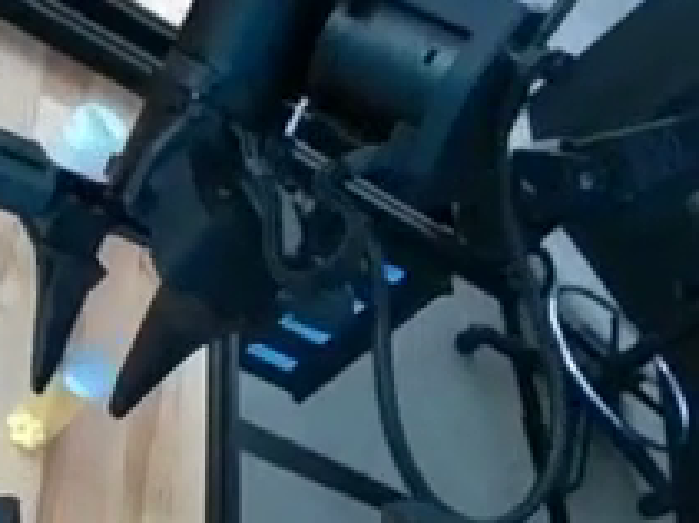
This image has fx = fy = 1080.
What is the distance between the camera and pixel (200, 246)? Tell me briefly.
=> Its depth is about 39.9 centimetres.
Distance to pixel (611, 481) exceeds distance to pixel (442, 77) by how much? Tell me briefly.
=> by 216.8 centimetres
Find the distance between pixel (647, 47) and the camera. Tell me briefly.
=> Close to 315.9 centimetres.
Pixel (332, 177) and pixel (283, 491): how much farther off is the second one? Tell me briefly.
=> 138.0 centimetres farther.
Can you tell how far pixel (352, 345) is from the camera? Tell me briefly.
=> Somewhere near 89.9 centimetres.
